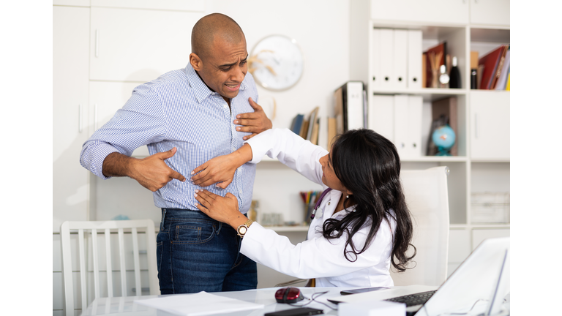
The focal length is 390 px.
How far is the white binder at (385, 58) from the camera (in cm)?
244.3
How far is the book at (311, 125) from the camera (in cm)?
251.0
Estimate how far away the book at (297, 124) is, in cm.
250.4
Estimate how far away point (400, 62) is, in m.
2.459
